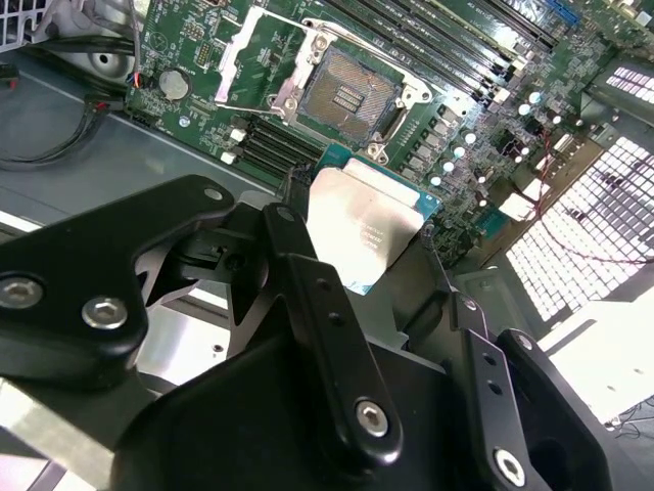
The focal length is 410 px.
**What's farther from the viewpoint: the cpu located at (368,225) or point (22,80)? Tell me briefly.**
Point (22,80) is farther.

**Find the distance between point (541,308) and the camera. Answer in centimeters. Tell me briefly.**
About 26.7 cm.

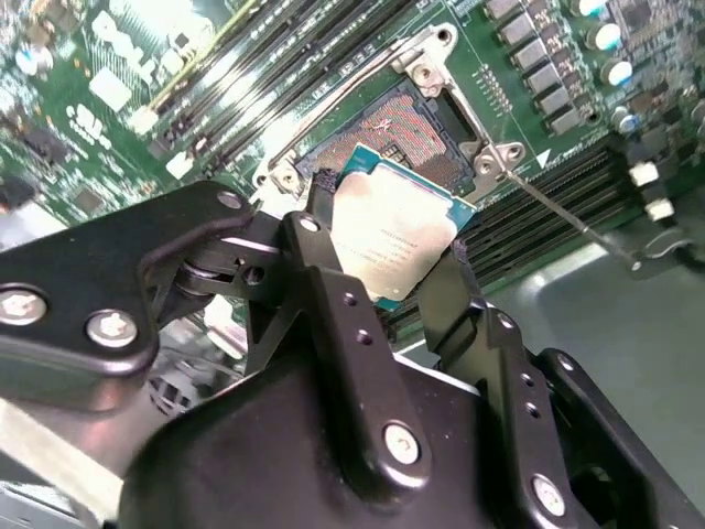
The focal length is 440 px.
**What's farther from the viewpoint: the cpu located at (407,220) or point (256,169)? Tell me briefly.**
Point (256,169) is farther.

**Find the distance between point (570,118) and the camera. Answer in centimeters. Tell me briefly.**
About 16.8 cm.

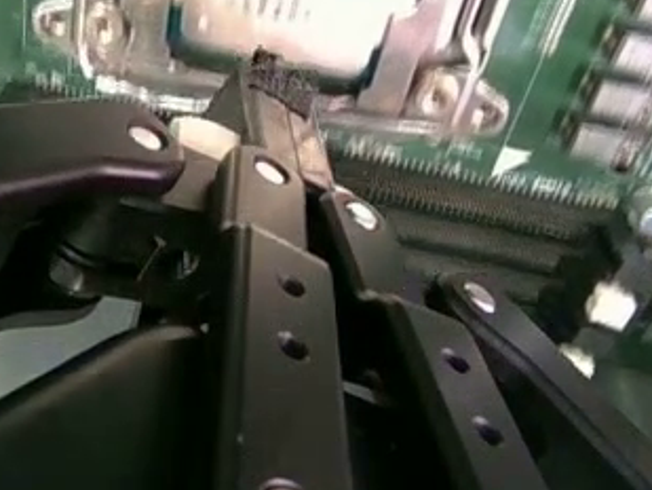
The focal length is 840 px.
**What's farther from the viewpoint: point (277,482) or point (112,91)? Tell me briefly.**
Point (112,91) is farther.

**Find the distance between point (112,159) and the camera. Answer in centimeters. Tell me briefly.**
About 10.3 cm.

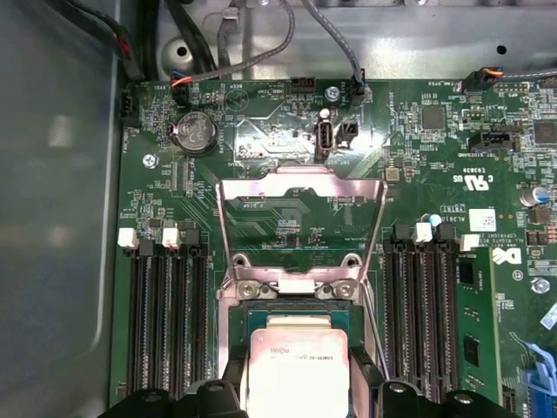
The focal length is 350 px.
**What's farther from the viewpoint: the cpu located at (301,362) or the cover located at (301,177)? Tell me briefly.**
The cpu is farther.

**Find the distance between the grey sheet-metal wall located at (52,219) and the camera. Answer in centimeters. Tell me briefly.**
About 13.0 cm.

